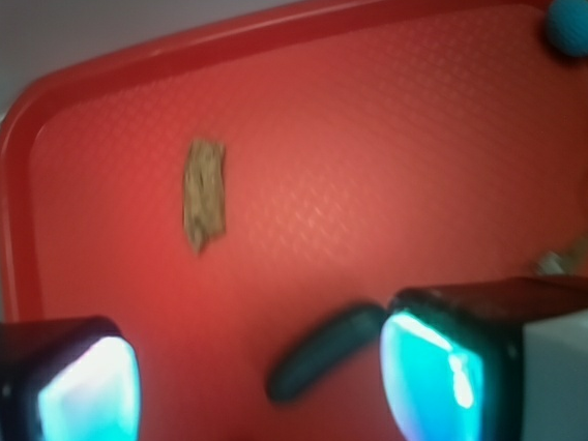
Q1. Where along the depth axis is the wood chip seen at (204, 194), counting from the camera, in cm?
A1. It's roughly 18.8 centimetres from the lens.

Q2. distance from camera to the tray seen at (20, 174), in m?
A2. I'd say 0.196 metres.

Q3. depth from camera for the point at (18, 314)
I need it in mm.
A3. Looks like 178 millimetres.

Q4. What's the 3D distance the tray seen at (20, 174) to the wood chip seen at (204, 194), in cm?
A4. About 12.5 centimetres, straight-line.

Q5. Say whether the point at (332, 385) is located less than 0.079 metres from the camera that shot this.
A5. no

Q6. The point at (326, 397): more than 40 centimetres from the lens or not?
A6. no

